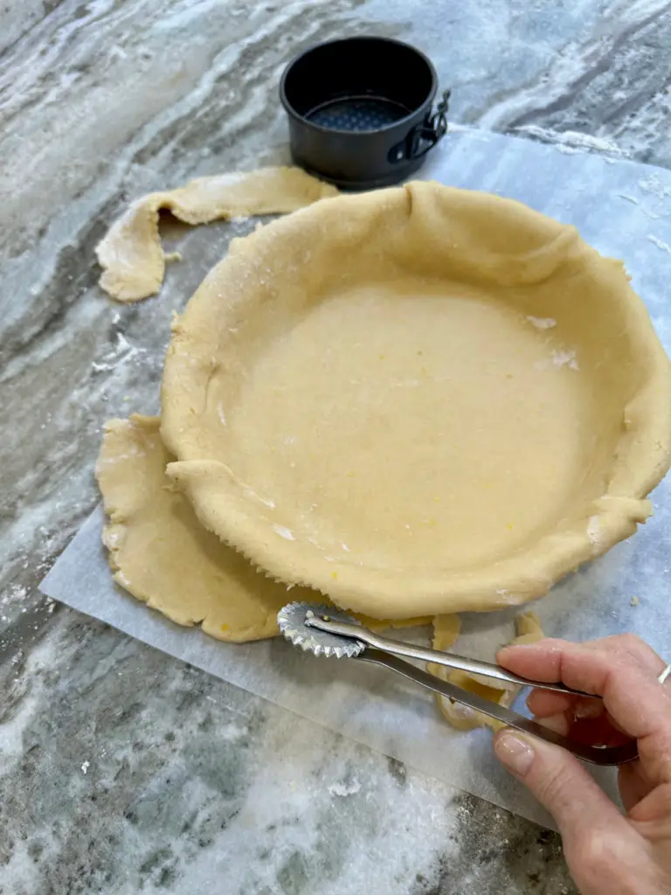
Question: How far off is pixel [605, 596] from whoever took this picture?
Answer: 386 mm.

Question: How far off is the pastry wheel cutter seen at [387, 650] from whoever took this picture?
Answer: 335 mm.

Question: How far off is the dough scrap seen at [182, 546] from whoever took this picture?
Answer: 392 mm.

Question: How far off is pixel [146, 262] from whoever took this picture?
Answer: 509 mm.

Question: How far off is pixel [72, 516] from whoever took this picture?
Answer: 422 mm.

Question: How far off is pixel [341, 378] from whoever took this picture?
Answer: 429 mm.

